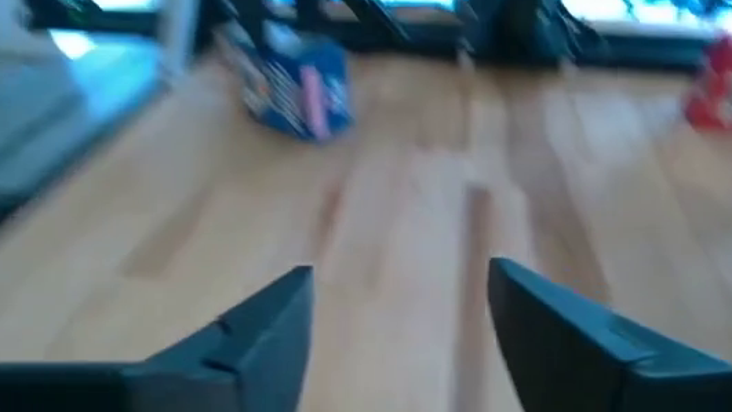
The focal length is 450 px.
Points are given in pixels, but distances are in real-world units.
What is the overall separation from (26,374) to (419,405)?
20.7 cm

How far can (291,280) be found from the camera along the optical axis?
0.295 ft

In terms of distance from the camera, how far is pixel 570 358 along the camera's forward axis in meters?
0.071

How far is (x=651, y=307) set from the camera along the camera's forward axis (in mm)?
258

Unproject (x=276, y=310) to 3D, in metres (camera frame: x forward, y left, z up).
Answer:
(0.076, 0.015, -0.018)

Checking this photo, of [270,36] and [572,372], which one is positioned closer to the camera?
[572,372]

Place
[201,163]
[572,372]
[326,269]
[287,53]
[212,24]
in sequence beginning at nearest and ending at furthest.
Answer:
[572,372] < [326,269] < [287,53] < [201,163] < [212,24]

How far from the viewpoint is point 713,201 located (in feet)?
1.067

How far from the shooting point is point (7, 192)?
1.130 feet

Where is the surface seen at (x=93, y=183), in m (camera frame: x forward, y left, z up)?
(0.349, 0.216, 0.017)

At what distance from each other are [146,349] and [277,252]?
0.093m

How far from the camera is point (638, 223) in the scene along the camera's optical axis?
0.309m

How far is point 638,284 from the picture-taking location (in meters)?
0.271

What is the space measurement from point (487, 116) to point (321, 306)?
255 millimetres

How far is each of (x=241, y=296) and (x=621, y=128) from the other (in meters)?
0.353

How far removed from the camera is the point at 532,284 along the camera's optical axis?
8.8cm

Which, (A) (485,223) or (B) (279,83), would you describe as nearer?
(A) (485,223)

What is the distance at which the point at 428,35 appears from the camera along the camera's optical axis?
0.509m

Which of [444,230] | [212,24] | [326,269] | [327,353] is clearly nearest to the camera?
[327,353]

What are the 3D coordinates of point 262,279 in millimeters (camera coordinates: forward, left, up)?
(277, 64, -45)

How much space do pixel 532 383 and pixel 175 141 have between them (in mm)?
381

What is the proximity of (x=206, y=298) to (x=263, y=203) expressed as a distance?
8.8 cm
